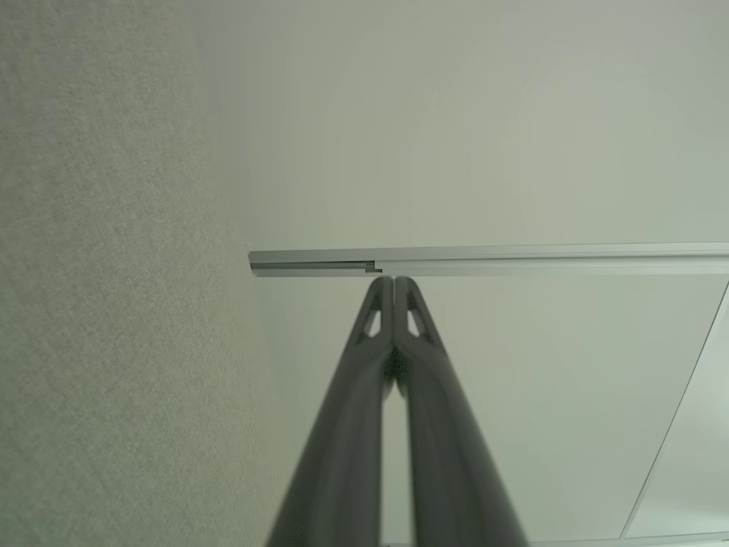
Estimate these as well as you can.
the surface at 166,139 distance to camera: 10.7 inches.
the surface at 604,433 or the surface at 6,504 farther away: The surface at 604,433.
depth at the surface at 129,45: 9.2 inches.
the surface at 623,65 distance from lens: 18.9 inches.
